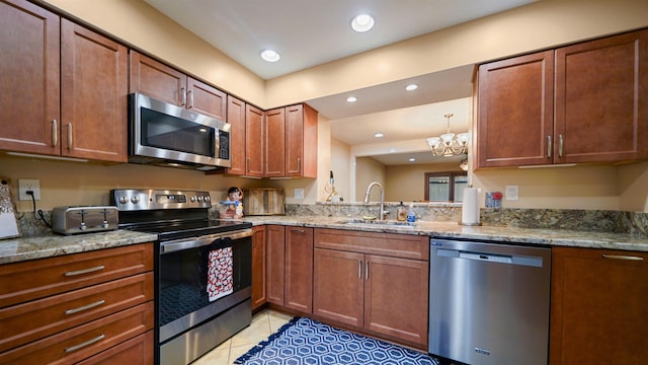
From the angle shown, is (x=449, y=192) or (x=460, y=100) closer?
(x=460, y=100)

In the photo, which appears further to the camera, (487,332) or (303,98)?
(303,98)

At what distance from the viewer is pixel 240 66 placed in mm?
2564

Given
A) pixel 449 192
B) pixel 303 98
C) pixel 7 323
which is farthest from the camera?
pixel 449 192

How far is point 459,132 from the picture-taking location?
5098mm

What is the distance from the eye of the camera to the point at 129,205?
1.83 meters

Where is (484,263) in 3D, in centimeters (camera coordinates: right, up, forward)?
(101, -50, 156)

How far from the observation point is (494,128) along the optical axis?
1.86 meters

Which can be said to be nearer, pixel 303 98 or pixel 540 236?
pixel 540 236

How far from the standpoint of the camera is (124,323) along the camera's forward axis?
135 cm

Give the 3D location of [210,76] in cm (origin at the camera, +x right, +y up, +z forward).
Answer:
(-102, 95, 224)

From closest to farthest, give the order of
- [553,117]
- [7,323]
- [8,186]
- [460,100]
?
[7,323] < [8,186] < [553,117] < [460,100]

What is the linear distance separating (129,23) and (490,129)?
265 centimetres

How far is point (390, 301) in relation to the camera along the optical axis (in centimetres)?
187

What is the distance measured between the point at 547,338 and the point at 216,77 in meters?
3.07

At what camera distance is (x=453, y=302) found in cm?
165

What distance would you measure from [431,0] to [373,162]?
256 inches

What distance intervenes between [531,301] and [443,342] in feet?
1.96

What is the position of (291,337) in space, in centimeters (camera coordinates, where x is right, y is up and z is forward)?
(-26, -123, 198)

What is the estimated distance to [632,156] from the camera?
1517 millimetres

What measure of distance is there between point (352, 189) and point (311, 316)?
432 centimetres

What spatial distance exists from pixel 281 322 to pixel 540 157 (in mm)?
2399

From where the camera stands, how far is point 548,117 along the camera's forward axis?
1.71 m
